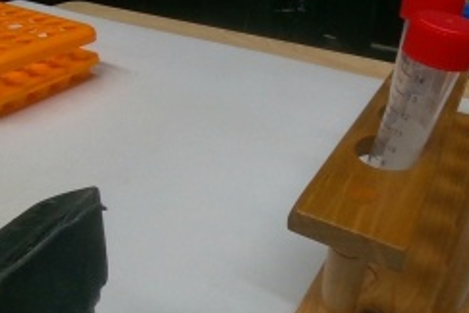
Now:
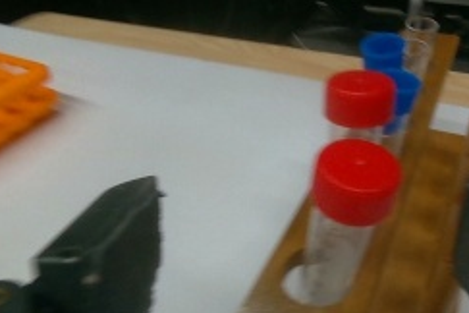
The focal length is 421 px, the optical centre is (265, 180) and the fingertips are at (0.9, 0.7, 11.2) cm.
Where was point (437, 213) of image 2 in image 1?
[463, 172]
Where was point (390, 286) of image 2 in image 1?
[424, 222]
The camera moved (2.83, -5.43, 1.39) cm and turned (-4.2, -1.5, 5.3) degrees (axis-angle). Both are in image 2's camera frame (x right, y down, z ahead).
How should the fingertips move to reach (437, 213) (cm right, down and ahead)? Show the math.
Same point in image 1: (463, 172)
Lens distortion: small
With the camera's turn undone = (463, 172) rotated by (4.2, 1.5, -5.3) degrees = (475, 122)
Disparity in y = 122 - 213 = -91 px
Pixels from centre = 122 - 180 = -58 px
Depth = (focal length * move down - pixels from centre * move ahead) / disparity = (421 * (-5.43) - (-58) * 1.39) / (-91) = (-2286.03 - (-80.62)) / (-91) = -2205.41 / (-91) = 24.2 cm
Right of the camera = (x - centre x) * depth / focal length = (437 - 265) * 24.2 / 421 = 9.9 cm
Down from the camera = (y - centre y) * depth / focal length = (213 - 180) * 24.2 / 421 = 1.9 cm
From the fingertips = (right, down, depth) - fingertips = (9.9, 1.9, 24.2) - (0.9, 0.7, 11.2) = (9.0, 1.2, 13.0) cm
Would closing now pinch that exact spot? no
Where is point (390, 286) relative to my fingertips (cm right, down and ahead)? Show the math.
Same point in image 1: (424, 222)
Lens distortion: small
With the camera's turn undone = (424, 222) rotated by (4.2, 1.5, -5.3) degrees = (438, 176)
Disparity in y = 176 - 286 = -110 px
Pixels from centre = 176 - 180 = -4 px
Depth = (focal length * move down - pixels from centre * move ahead) / disparity = (421 * (-5.43) - (-4) * 1.39) / (-110) = (-2286.03 - (-5.56)) / (-110) = -2280.47 / (-110) = 20.7 cm
Right of the camera = (x - centre x) * depth / focal length = (390 - 265) * 20.7 / 421 = 6.1 cm
Down from the camera = (y - centre y) * depth / focal length = (286 - 180) * 20.7 / 421 = 5.2 cm
From the fingertips = (right, down, depth) - fingertips = (6.1, 5.2, 20.7) - (0.9, 0.7, 11.2) = (5.2, 4.5, 9.5) cm
Would closing now pinch that exact spot? no
